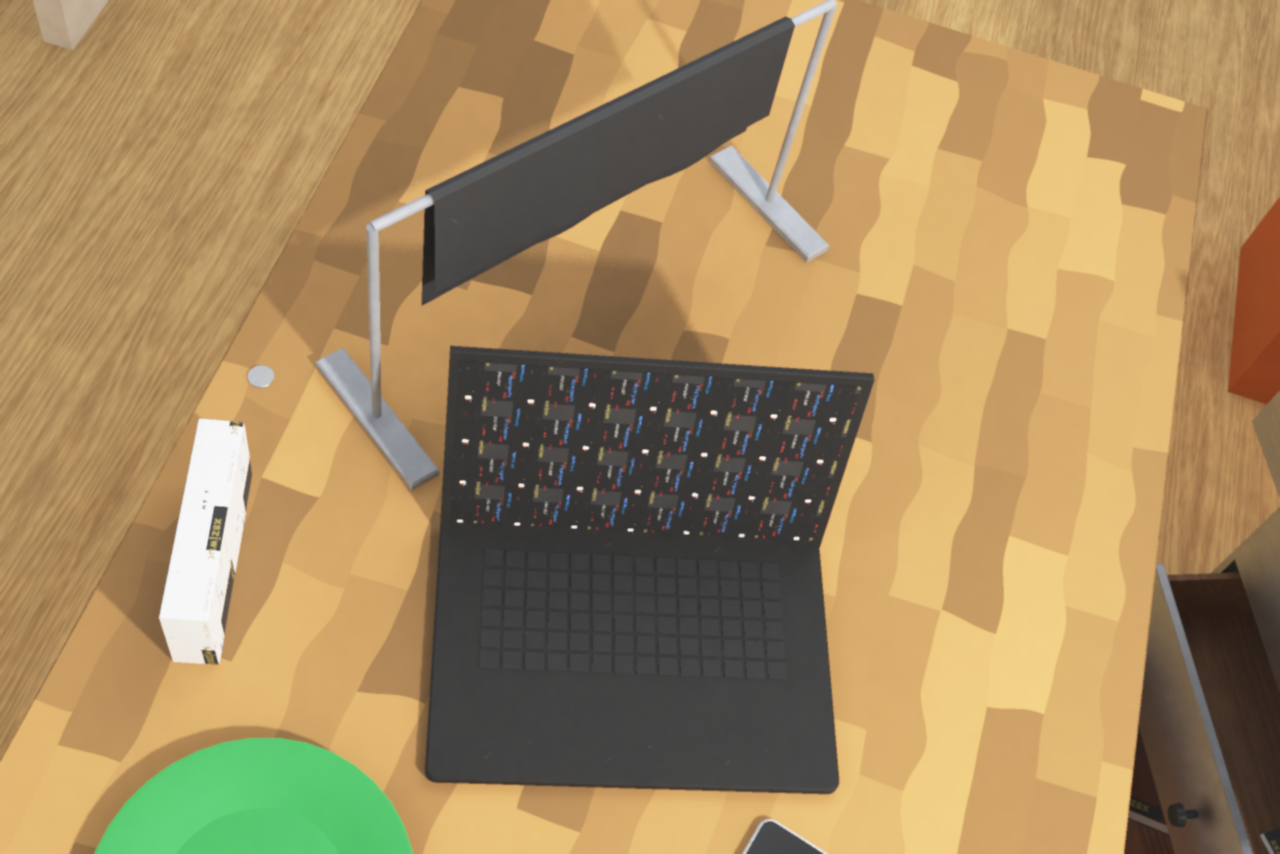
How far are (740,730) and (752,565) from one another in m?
0.155

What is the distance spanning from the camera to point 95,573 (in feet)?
6.349

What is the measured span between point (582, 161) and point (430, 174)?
33.6 centimetres

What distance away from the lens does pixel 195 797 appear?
1.175 meters

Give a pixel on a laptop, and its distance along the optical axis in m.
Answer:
[636, 573], 1.328 m

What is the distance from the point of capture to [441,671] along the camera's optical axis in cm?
125.5

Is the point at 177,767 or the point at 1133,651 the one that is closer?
the point at 177,767

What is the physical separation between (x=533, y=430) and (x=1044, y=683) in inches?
20.08

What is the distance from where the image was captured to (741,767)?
1247mm

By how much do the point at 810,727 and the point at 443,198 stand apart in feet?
1.753

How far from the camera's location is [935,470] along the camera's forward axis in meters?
1.442

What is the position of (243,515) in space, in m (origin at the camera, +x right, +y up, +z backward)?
(-0.344, -0.077, -1.308)

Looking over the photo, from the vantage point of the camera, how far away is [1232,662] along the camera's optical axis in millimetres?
1901

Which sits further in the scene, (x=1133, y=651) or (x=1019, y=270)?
(x=1019, y=270)

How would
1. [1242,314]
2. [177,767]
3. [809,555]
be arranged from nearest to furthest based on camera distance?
[177,767], [809,555], [1242,314]

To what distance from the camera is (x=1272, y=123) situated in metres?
2.678

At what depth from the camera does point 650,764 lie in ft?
4.062

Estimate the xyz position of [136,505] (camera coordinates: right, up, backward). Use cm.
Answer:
(-66.6, -10.4, -199.3)
